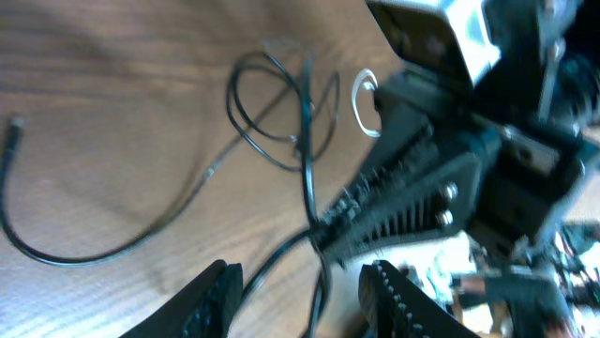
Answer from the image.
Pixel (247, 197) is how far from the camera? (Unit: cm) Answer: 35.0
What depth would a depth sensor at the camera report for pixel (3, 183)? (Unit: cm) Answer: 20.6
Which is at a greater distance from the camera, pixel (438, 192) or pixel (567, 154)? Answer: pixel (438, 192)
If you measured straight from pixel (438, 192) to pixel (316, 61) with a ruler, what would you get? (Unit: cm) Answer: 38.8
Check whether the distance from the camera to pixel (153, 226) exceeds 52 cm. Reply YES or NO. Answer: NO.
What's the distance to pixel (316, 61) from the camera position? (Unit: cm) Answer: 47.6
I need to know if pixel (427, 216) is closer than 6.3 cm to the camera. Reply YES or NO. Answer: NO.
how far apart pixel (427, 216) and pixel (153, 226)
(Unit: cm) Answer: 23.3
